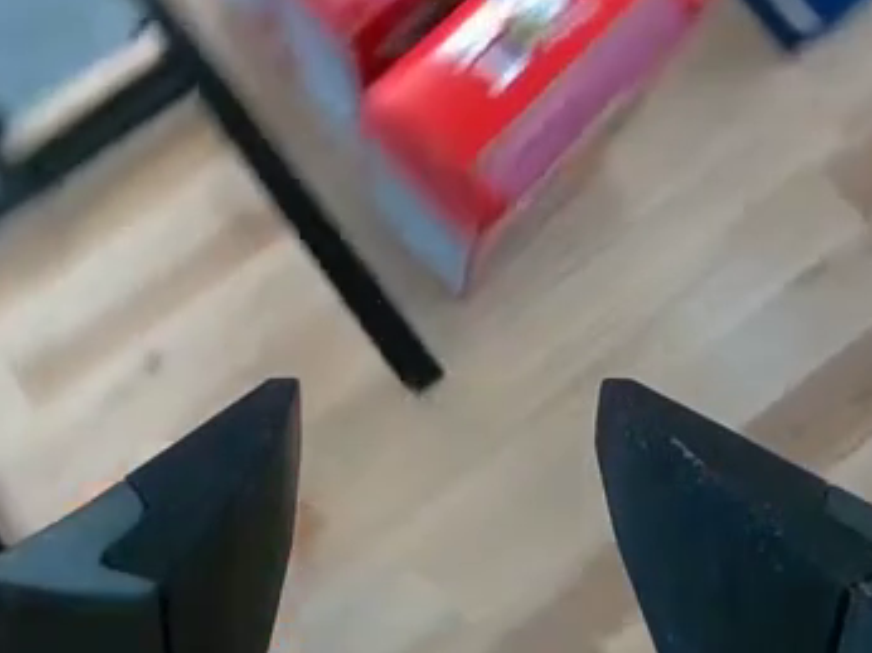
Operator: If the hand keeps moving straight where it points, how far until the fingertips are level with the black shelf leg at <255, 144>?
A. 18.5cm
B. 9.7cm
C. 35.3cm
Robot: C
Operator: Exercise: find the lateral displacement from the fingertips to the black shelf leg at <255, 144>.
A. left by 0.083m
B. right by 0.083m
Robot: A
